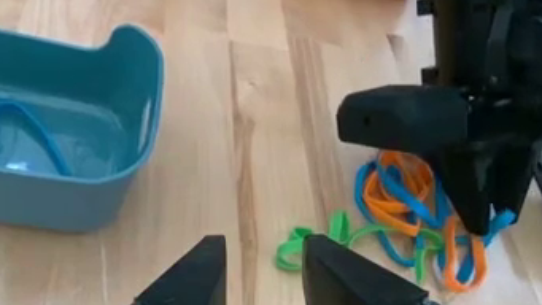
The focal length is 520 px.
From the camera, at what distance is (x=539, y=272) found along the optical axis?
336mm

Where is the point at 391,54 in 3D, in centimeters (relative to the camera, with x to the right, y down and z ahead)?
(9.7, -7.9, 43.6)

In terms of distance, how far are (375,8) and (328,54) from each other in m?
0.099

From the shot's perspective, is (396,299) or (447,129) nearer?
(396,299)

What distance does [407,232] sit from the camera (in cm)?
30.6

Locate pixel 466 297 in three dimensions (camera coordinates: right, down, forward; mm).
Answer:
(111, 84, 304)

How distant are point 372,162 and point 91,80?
18.2cm

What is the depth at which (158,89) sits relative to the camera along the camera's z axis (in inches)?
9.31

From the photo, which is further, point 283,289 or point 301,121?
point 301,121

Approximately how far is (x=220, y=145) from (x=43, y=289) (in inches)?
5.21

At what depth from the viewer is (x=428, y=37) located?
0.472 meters

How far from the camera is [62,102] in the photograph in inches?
11.06

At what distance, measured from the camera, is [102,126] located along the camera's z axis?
0.282m

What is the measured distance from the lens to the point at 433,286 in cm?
29.9

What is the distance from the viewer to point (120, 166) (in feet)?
0.885

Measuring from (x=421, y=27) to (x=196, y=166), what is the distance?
11.07 inches

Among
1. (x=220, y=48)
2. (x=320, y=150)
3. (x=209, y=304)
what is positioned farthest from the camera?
(x=220, y=48)
